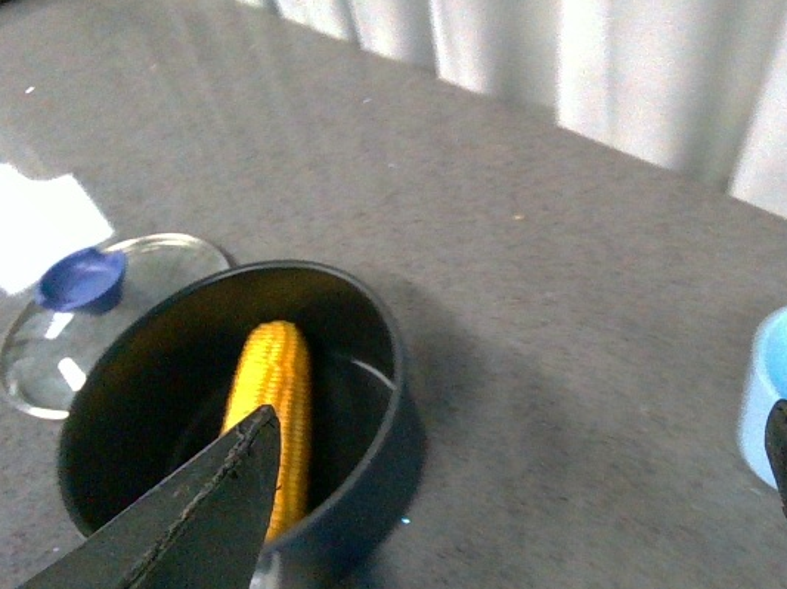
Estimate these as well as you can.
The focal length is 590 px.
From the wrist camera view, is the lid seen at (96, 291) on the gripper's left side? yes
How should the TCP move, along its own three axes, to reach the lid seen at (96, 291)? left 0.269 m / down 0.135 m / forward 0.271 m
